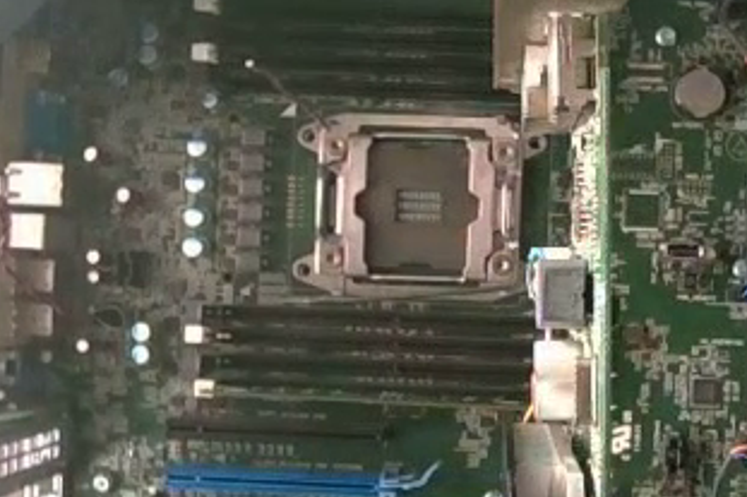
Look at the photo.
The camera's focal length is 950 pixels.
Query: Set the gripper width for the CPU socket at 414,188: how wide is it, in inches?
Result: 3.2 inches
